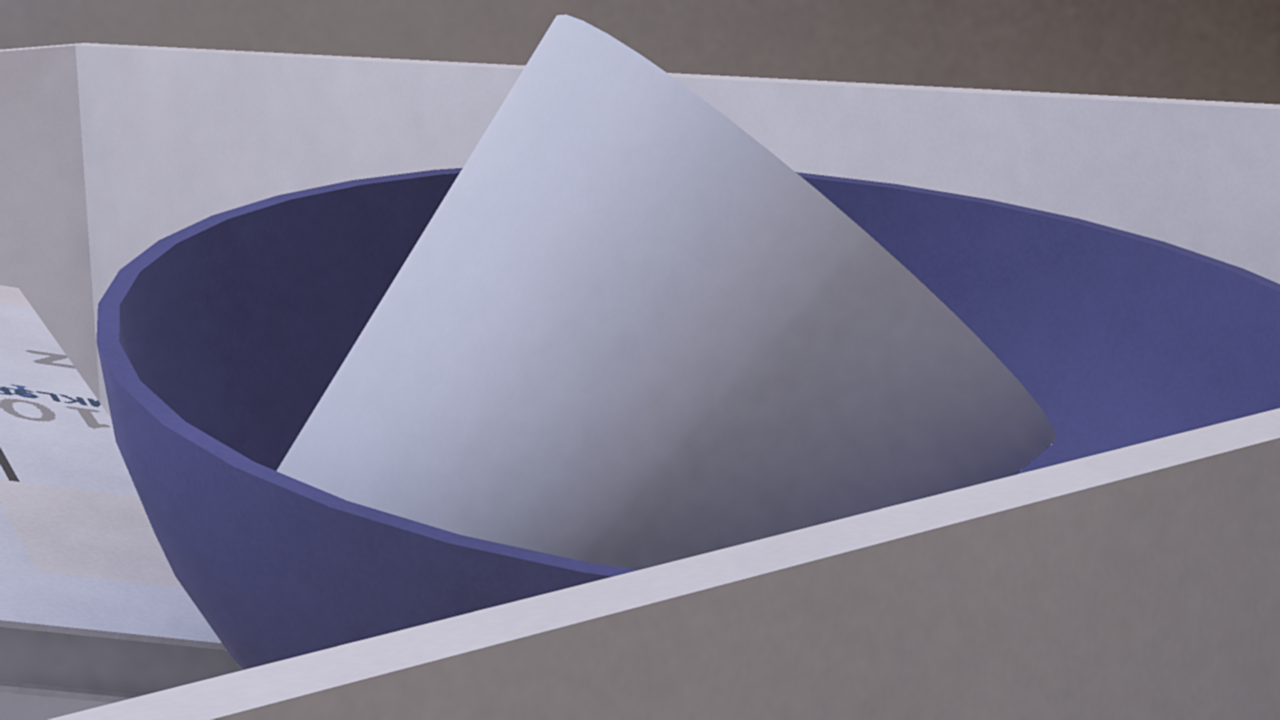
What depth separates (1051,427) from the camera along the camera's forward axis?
1.217ft

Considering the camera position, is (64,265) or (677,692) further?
(64,265)

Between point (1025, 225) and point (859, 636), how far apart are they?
0.933ft

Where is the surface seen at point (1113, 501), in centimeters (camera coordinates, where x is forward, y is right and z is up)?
(22.3, 3.7, -1.1)

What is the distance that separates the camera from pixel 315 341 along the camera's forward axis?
459mm

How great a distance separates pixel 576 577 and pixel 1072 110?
0.846 ft

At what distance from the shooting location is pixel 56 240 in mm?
830

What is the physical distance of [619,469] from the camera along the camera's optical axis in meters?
0.349

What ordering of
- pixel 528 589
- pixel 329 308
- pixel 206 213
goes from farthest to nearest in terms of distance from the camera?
pixel 206 213, pixel 329 308, pixel 528 589

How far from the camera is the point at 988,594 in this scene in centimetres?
21.4

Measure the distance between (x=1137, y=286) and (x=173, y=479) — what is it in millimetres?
183

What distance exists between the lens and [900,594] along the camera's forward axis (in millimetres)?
208

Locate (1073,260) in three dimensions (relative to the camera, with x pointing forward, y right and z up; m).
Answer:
(0.478, 0.073, 0.017)

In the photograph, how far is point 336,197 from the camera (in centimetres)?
46.2

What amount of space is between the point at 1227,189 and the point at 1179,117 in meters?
0.017

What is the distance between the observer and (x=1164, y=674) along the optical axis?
23.0 cm

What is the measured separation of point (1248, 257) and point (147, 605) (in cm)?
21.8

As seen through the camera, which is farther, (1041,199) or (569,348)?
(1041,199)

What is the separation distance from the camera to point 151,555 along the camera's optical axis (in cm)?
44.5

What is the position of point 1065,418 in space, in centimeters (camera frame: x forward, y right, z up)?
(47.5, 7.1, -1.0)

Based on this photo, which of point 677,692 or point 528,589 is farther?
point 528,589

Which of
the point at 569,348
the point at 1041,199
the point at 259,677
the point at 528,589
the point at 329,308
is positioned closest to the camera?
the point at 259,677

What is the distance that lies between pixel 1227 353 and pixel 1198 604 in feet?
0.756
